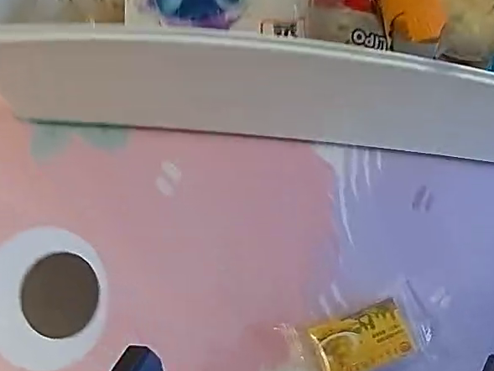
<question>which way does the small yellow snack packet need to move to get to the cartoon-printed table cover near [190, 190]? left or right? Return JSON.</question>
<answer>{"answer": "left"}</answer>
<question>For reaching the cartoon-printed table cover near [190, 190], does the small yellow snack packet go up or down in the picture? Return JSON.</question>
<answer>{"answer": "up"}</answer>
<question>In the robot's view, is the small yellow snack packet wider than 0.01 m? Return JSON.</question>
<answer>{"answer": true}</answer>
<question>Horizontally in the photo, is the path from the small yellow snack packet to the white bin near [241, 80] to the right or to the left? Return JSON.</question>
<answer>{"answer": "left"}</answer>
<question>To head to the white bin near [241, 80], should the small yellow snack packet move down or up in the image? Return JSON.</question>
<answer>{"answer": "up"}</answer>
